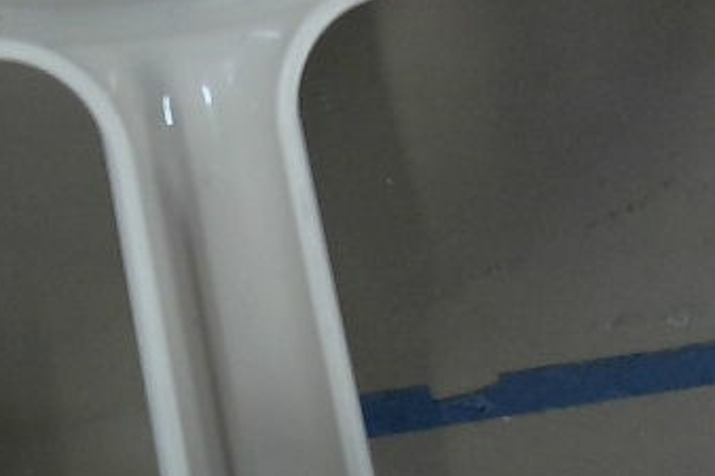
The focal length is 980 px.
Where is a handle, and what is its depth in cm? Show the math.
Location: (259, 434)
Edges: (152, 420), (354, 386)
Size in the image = sqrt((354 - 152)^2 + (420 - 386)^2) = 205 px
Actual size: about 3.0 cm
Distance = focal length * actual size / size in the image = 980 * 3.0 / 205 = 14.3 cm
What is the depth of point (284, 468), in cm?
14.6
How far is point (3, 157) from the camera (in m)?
0.209
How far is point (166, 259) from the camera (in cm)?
14.3
